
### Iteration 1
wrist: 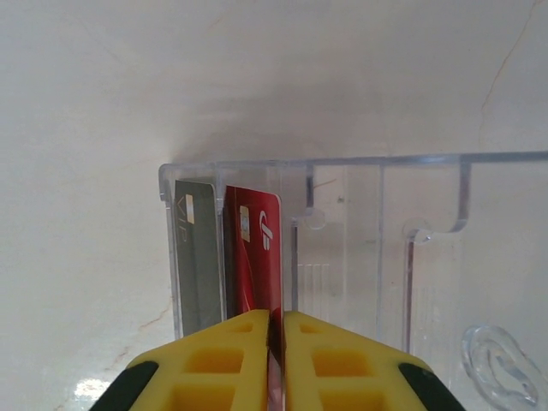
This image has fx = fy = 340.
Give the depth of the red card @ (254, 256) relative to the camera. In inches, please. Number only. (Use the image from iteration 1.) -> 3.9

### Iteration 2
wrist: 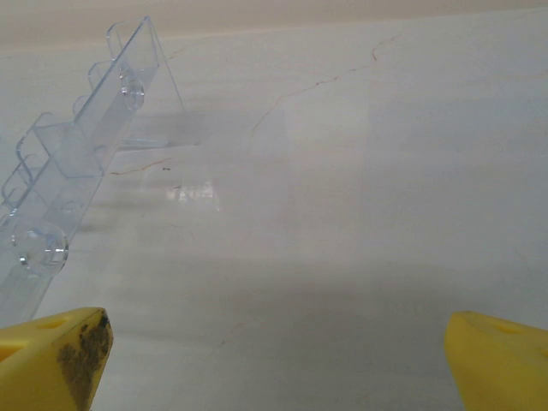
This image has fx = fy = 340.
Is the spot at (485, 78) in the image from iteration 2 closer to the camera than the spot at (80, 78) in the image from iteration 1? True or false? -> False
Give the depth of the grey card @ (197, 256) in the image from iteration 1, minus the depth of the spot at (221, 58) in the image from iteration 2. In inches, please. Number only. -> -9.1
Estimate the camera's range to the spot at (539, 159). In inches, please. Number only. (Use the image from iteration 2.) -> 8.4
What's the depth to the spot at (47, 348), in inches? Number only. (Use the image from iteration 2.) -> 2.8
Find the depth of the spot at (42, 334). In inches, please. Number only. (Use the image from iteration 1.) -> 6.3
